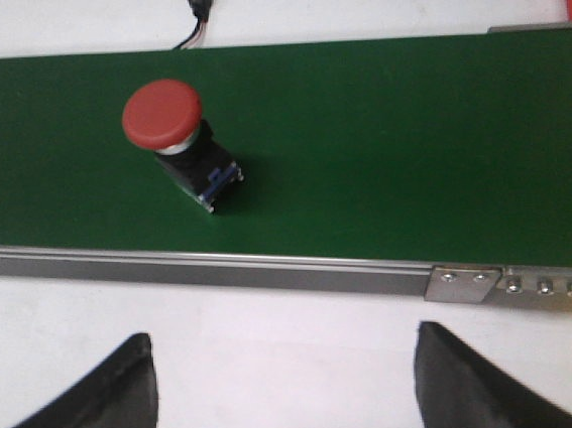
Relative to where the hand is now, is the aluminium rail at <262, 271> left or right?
left
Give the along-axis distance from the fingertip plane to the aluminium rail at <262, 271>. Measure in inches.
6.6 inches
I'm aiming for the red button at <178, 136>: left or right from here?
left
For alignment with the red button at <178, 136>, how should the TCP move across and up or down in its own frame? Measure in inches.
left: 1.9 inches, up: 1.3 inches
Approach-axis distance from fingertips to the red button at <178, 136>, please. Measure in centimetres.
11.6 centimetres
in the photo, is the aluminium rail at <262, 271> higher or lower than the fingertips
higher
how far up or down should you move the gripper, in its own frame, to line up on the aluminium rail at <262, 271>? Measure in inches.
down: 2.2 inches
